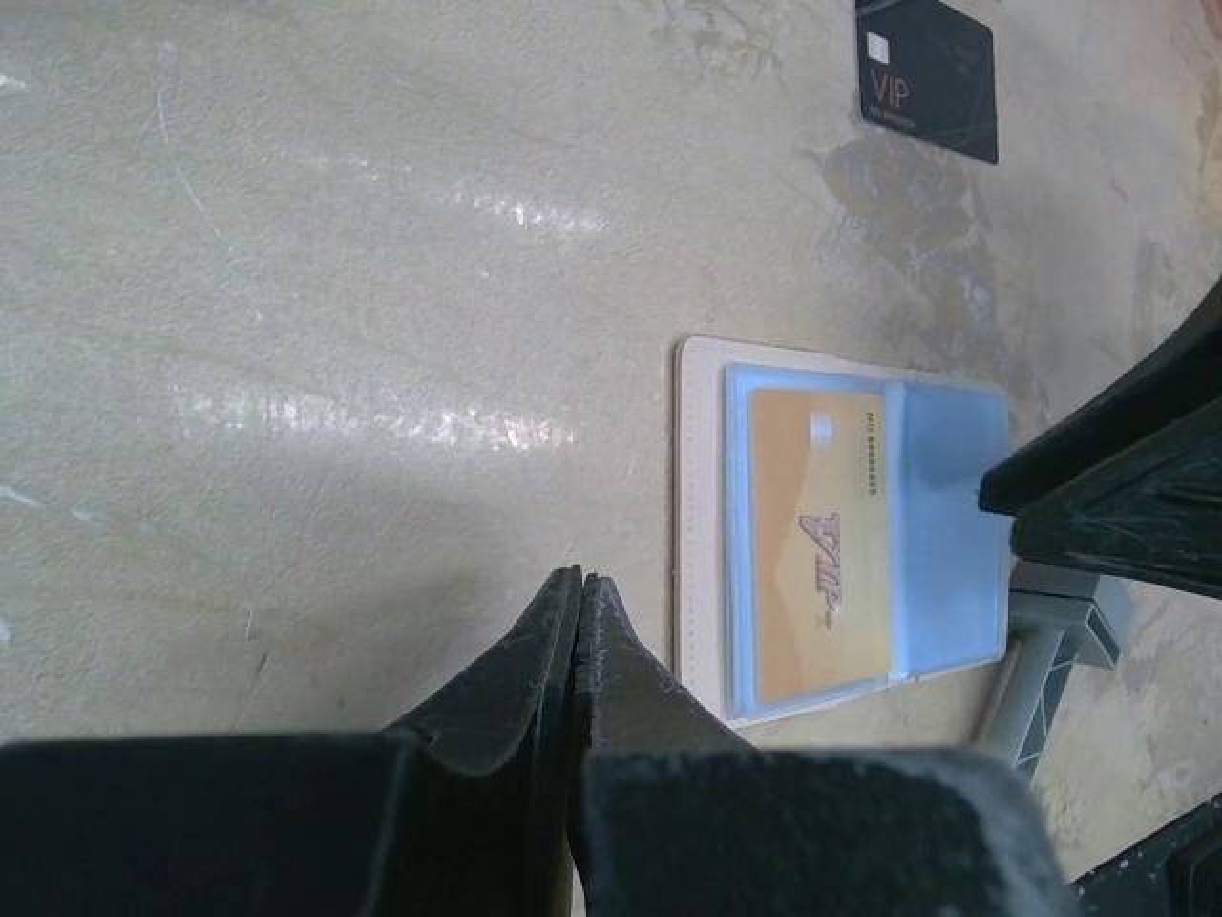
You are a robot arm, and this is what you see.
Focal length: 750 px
**To keep a napkin apart from the black card seen at 927,86, which side of the photo, left or right, should it be placed on?
(A) left
(B) right**
(A)

**Treating the image as a 2D array with row 0 at the bottom, is the gold card seen at 816,440 in a lower-numbered row than the black card seen at 927,86?
(A) no
(B) yes**
(B)

